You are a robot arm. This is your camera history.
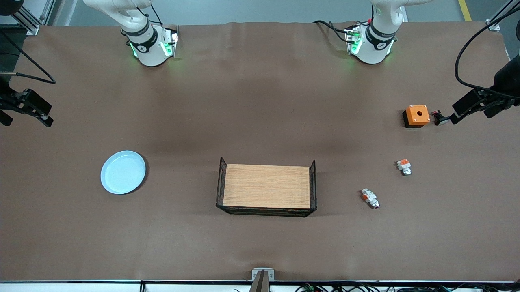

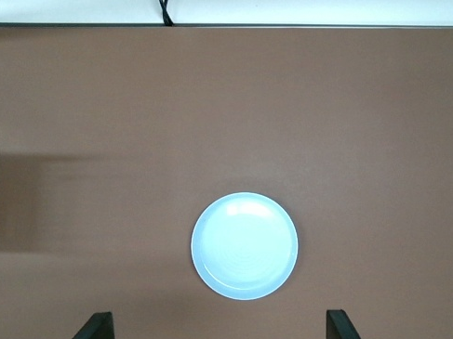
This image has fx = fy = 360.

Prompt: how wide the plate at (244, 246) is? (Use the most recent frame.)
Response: Approximately 18.7 cm.

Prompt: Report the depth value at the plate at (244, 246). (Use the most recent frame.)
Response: That's 63.5 cm.

